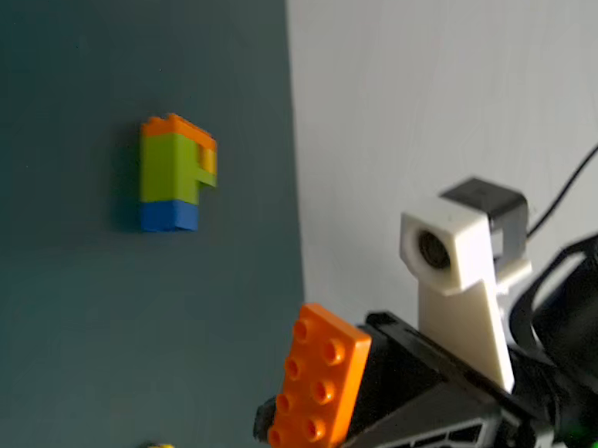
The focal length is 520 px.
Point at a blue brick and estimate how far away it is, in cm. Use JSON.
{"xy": [164, 217], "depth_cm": 37.1}
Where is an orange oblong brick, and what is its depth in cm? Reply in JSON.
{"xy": [323, 364], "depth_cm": 18.9}
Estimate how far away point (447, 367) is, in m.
0.228
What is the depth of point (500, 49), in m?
0.691
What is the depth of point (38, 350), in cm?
28.3
